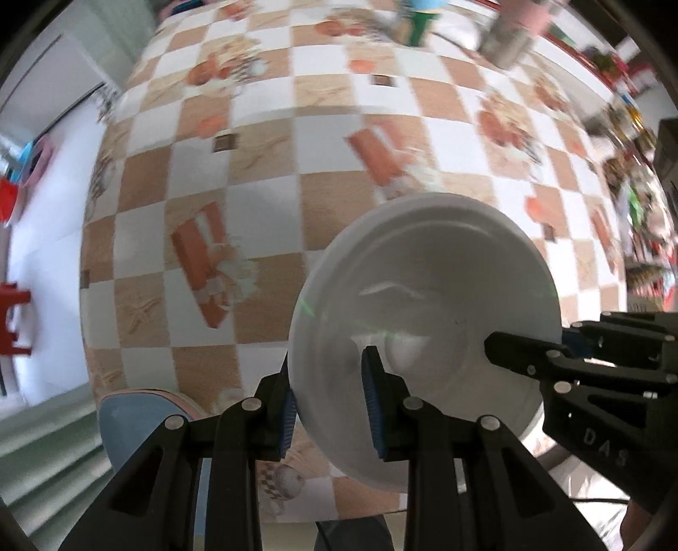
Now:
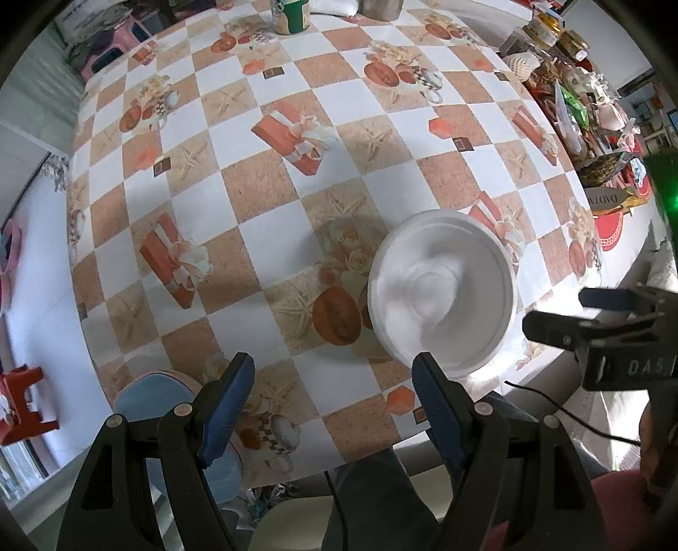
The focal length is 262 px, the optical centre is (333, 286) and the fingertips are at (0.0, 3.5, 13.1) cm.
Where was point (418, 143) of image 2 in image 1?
[513, 220]
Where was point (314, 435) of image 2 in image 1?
[317, 491]
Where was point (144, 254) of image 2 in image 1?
[175, 243]
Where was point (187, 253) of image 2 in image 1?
[229, 262]
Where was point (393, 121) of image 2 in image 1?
[496, 188]
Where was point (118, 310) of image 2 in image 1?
[127, 297]
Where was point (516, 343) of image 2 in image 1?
[532, 438]
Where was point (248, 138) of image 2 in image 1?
[339, 148]
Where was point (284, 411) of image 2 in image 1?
[295, 464]
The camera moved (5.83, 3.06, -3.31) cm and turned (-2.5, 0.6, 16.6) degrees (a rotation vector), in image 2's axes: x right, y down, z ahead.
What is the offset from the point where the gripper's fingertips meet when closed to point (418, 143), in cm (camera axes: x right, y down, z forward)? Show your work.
Same point in image 1: (513, 220)
Lens distortion: too large to triangulate
Depth ~ 23.7 cm
Right of the camera ~ 9.0 cm
Down from the camera ~ -15.1 cm
From the fingertips = (right, down, depth) - fingertips = (9.0, -15.1, 23.7) - (0.0, 3.5, 13.1) = (9.0, -18.6, 10.6) cm
Between the fingers? no
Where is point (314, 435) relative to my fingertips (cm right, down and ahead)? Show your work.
Same point in image 1: (317, 491)
Lens distortion: too large to triangulate
Depth ~ 23.5 cm
Right of the camera ~ -1.9 cm
Down from the camera ~ 15.2 cm
From the fingertips = (right, down, depth) - fingertips = (-1.9, 15.2, 23.5) - (0.0, 3.5, 13.1) = (-1.9, 11.7, 10.4) cm
Between the fingers? no
